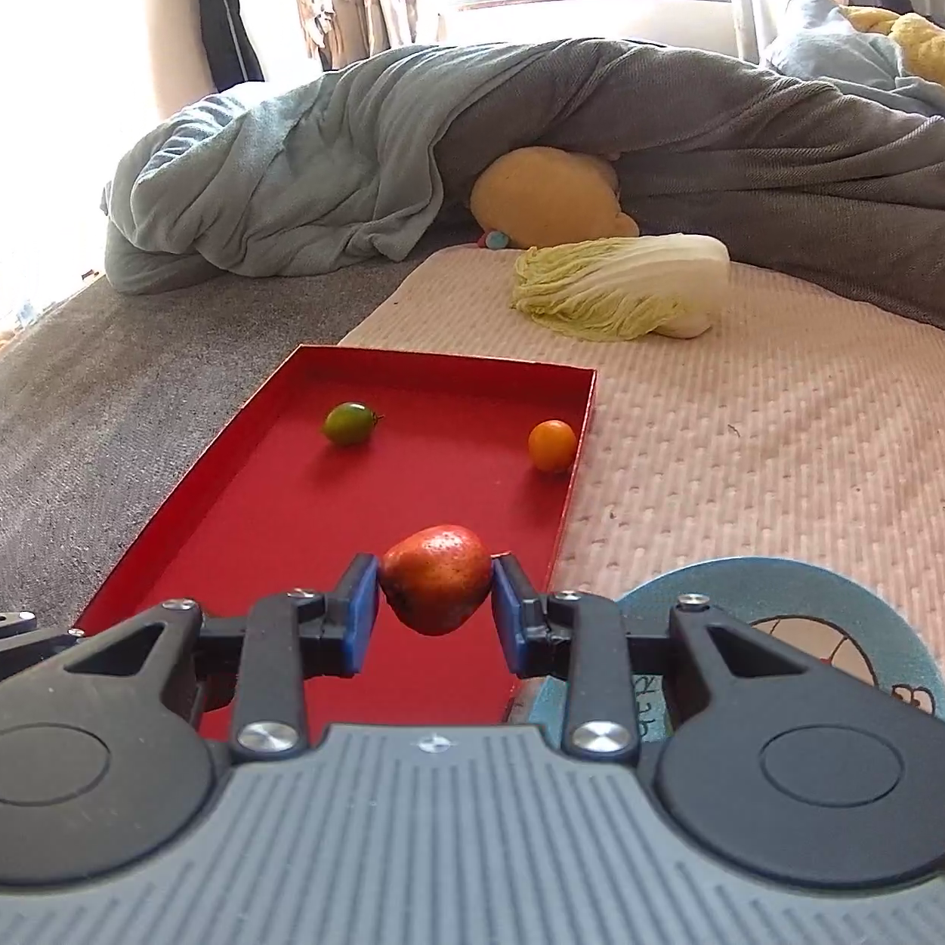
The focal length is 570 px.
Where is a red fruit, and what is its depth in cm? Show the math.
Location: (434, 579)
Endpoints: (391, 607), (486, 550)
Size in pixels = √((486 - 391)² + (607 - 550)²) = 111 px
True size ≈ 2.7 cm
Depth = focal length × true size / size in pixels = 570 × 2.7 / 111 = 13.9 cm
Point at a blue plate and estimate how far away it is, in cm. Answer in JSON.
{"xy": [888, 642], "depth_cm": 19.1}
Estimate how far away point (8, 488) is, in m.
0.446
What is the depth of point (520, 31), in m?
1.866
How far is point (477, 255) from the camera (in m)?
0.611
